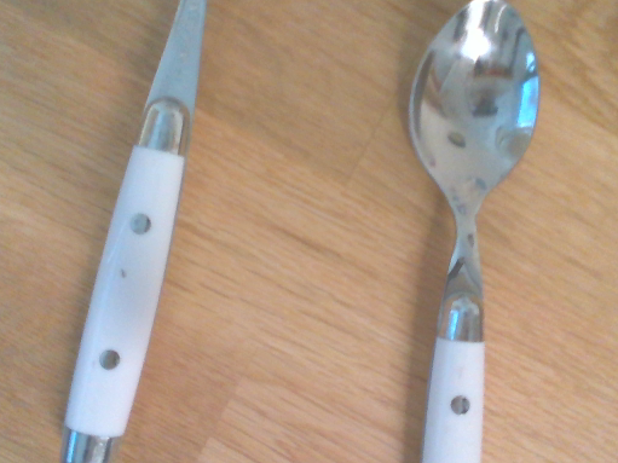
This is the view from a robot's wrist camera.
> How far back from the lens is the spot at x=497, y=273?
I'd estimate 20.3 cm.
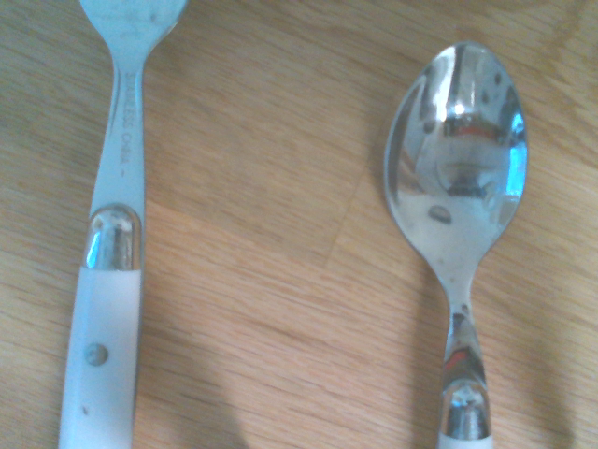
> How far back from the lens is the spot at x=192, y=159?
I'd estimate 14.1 cm.
